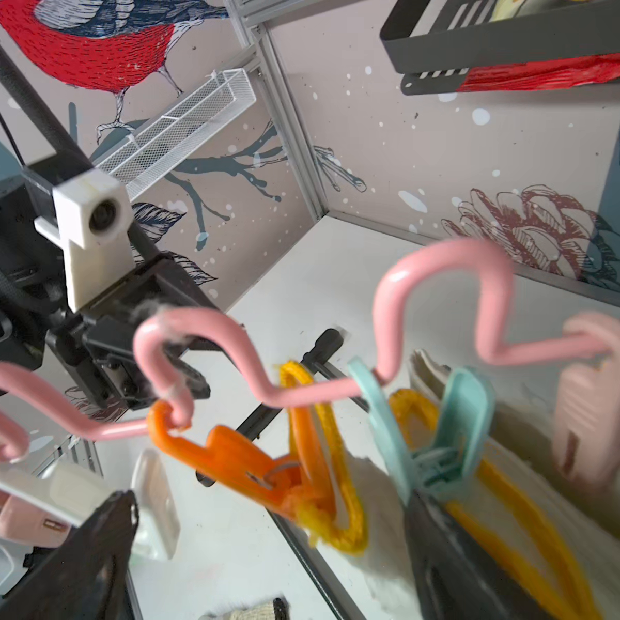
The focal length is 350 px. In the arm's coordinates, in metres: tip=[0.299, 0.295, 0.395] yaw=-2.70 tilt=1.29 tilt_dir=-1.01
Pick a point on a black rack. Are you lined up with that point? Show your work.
Black rack: at (466, 42)
Spot straight below the gripper: (301, 536)
Offset right in the image ≈ 0.163 m
Offset up in the image ≈ 0.301 m
Image right, in the arm's axes = (cos(yaw), sin(yaw)) = (cos(-2.70), sin(-2.70)) = (-0.904, -0.427)
Image up, in the arm's axes = (-sin(yaw), cos(yaw)) = (0.427, -0.904)
Move = offset right × image right + offset up × image up = 0.163 × (-0.904, -0.427) + 0.301 × (0.427, -0.904) = (-0.019, -0.342) m
New position = tip + move = (0.299, 0.295) + (-0.019, -0.342) = (0.280, -0.047) m
Distance to move = √((-0.019)² + (-0.342)²) = 0.343 m
Lined up (within 0.02 m)? 0.343 ≥ 0.02, so no
